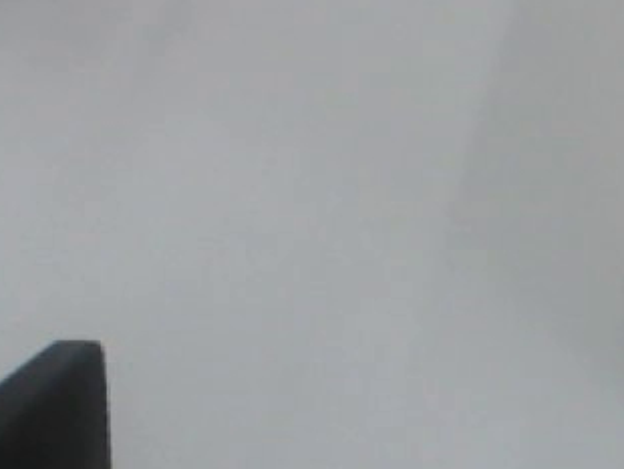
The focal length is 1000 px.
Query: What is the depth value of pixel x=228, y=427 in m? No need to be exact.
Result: 0.35 metres
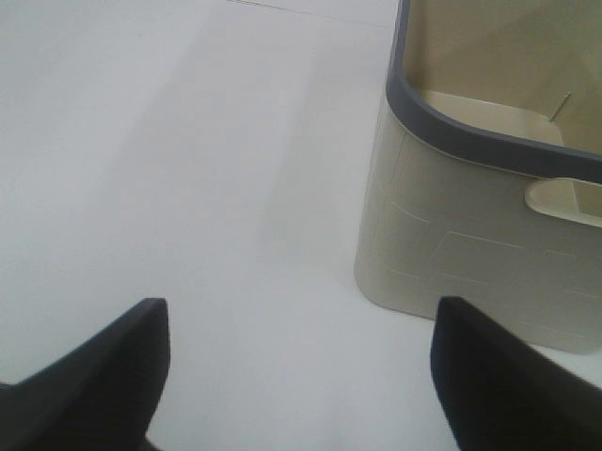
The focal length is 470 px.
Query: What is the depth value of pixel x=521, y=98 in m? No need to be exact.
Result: 0.57 metres
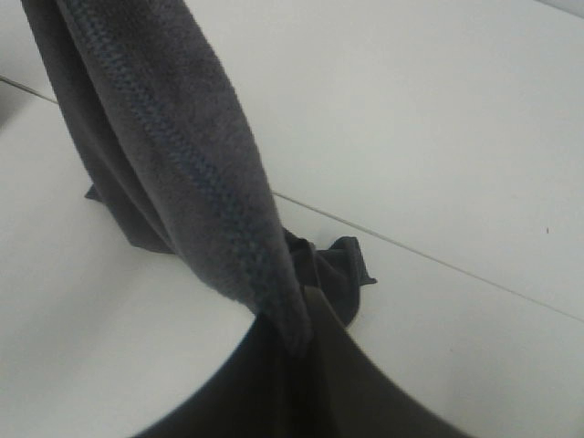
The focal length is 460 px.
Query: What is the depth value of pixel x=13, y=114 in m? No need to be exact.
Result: 0.46 metres
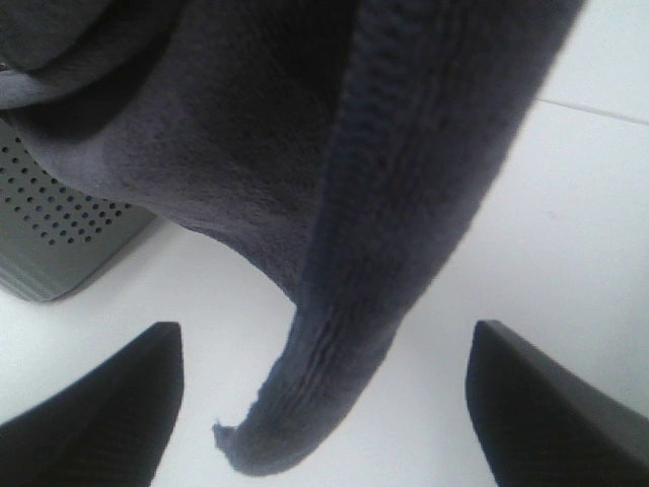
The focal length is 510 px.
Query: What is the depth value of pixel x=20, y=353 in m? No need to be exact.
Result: 0.37 metres
